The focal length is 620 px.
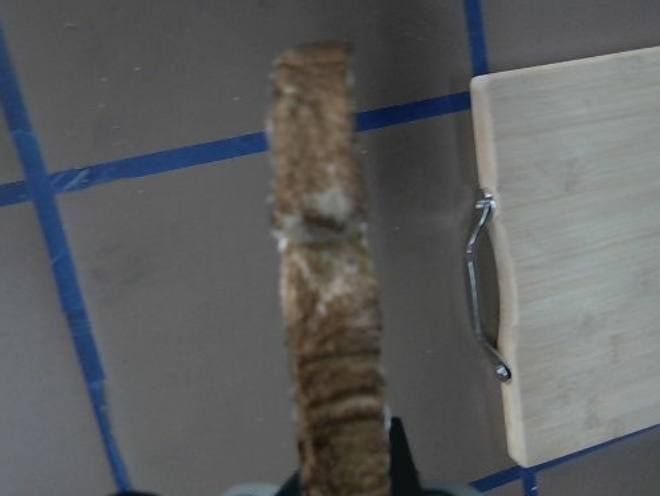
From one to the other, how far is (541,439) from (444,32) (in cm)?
24.7

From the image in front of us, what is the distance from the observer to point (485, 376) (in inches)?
14.65

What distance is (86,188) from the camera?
0.290 m

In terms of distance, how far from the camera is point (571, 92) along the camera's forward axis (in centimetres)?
34.5

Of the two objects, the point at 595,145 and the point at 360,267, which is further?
the point at 595,145

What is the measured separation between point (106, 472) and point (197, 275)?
4.38 inches

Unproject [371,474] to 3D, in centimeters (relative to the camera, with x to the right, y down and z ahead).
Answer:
(0.7, 3.8, 10.4)

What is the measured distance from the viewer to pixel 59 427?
30.5cm

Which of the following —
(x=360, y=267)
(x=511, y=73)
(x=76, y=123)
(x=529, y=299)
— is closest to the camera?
(x=360, y=267)

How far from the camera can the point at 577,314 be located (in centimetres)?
37.3

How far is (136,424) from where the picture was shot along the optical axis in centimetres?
31.6

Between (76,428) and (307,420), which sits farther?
(76,428)

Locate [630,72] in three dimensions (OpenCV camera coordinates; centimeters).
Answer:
(17.0, -9.9, 35.1)

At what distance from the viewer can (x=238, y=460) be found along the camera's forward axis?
1.100ft

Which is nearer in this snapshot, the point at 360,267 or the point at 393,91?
the point at 360,267

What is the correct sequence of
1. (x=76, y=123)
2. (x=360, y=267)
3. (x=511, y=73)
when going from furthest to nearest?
(x=511, y=73) → (x=76, y=123) → (x=360, y=267)

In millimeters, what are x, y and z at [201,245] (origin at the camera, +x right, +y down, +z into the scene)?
(-65, -1, 310)

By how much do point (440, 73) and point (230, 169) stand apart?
0.406 feet

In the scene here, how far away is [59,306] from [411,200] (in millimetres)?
188

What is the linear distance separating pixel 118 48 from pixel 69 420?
0.601ft

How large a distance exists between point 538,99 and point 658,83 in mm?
76

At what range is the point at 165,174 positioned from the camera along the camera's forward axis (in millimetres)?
299

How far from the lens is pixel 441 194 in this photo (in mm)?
344
